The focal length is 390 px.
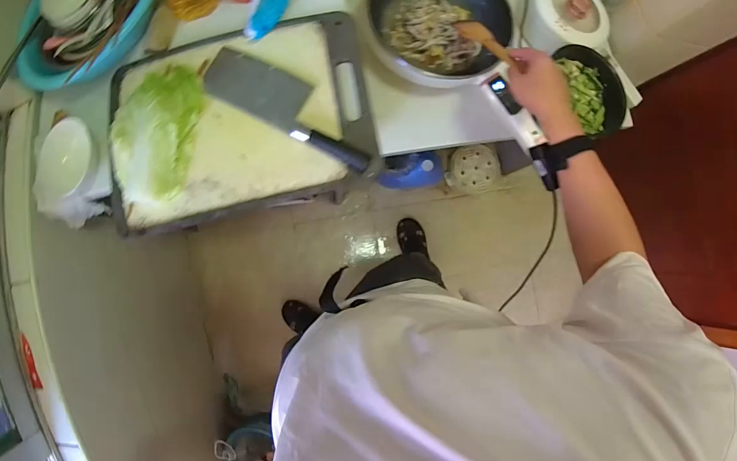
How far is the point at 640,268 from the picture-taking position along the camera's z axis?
1.119 feet

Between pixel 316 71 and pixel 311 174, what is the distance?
0.519 feet

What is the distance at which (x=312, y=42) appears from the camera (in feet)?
1.798

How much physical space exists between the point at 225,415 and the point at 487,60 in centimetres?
132.8

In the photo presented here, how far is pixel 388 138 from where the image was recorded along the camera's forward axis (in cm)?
80.9

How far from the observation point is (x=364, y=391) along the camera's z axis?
0.317 m

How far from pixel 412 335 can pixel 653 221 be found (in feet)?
3.268

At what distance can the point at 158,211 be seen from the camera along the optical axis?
501 mm

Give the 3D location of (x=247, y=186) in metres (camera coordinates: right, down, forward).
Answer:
(-0.173, -0.059, 0.529)

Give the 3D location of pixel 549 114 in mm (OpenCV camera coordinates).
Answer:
(234, -154, 455)

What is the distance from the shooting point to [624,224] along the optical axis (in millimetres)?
392

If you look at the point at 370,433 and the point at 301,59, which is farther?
the point at 301,59

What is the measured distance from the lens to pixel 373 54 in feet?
2.105

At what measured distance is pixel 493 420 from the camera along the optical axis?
8.99 inches

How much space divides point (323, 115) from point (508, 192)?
1054 millimetres

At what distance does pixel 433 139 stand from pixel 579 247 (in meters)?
0.431

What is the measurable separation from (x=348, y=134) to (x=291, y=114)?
0.090 metres

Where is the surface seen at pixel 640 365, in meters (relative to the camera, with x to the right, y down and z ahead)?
(0.185, 0.100, 0.212)

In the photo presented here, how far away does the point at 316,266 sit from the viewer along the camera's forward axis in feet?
4.535
